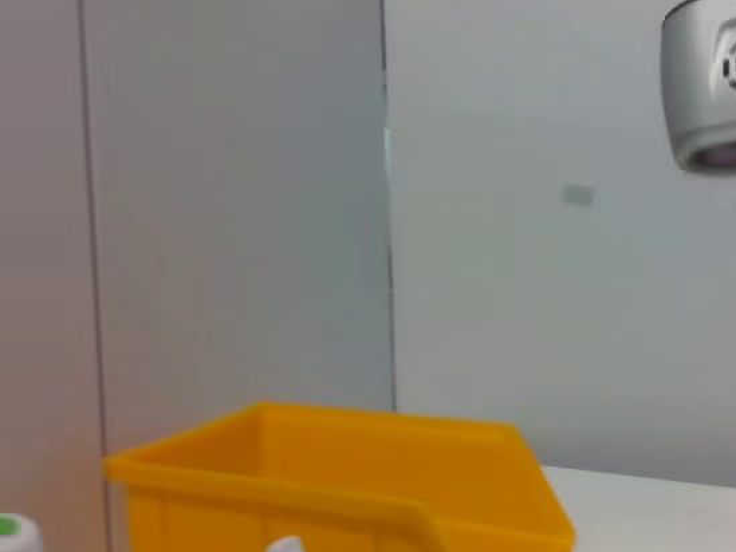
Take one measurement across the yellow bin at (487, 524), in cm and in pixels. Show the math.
Physical span ≈ 23.5 cm
Edges: (128, 490), (550, 490)
Span in the image = 550 - 128 = 422 px
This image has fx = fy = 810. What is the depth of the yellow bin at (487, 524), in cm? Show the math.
Distance = focal length * physical span / span in the image = 810 * 23.5 / 422 = 45.1 cm
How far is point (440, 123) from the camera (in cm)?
87.3
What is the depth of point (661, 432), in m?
0.824
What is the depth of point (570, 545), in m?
0.469
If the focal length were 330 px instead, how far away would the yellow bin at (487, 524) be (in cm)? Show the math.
Distance = focal length * physical span / span in the image = 330 * 23.5 / 422 = 18.4 cm
